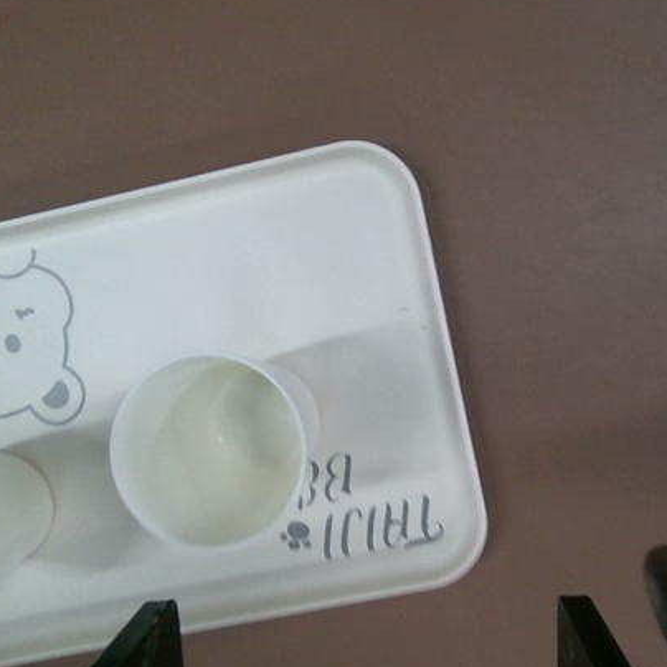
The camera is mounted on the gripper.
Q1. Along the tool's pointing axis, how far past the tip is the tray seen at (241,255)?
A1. 16.8 cm.

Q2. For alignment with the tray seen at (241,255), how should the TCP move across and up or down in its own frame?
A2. Left: 7.1 cm, up: 10.0 cm.

